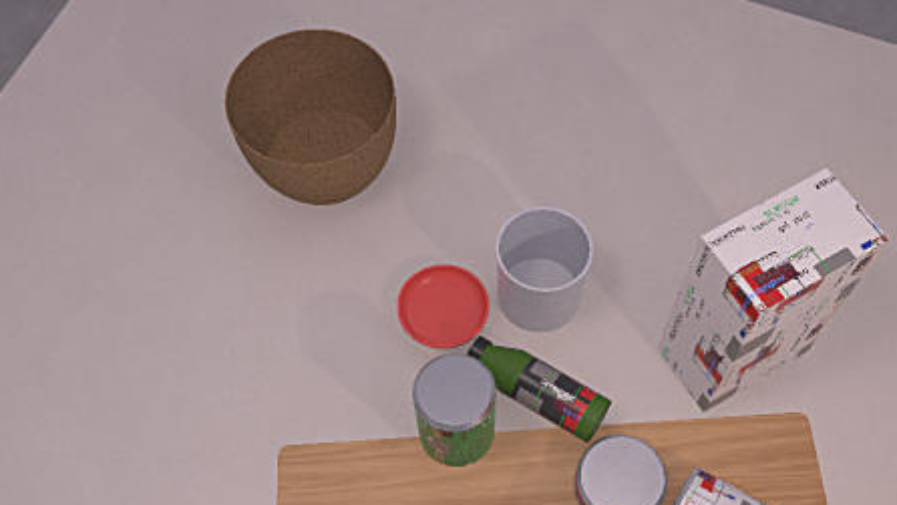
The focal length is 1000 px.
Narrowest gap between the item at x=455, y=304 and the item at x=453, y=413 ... 4.6 centimeters
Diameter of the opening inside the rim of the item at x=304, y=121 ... 16.9 centimeters
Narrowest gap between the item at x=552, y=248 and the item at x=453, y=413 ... 9.0 centimeters
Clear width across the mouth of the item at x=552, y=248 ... 8.7 centimeters
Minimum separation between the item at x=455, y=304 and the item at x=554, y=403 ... 0.8 centimeters
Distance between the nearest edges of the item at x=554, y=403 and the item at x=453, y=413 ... 1.6 centimeters
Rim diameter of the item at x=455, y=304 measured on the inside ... 8.8 centimeters
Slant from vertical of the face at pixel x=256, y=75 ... 4 deg
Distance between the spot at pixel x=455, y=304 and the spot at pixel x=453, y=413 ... 19.1 centimeters
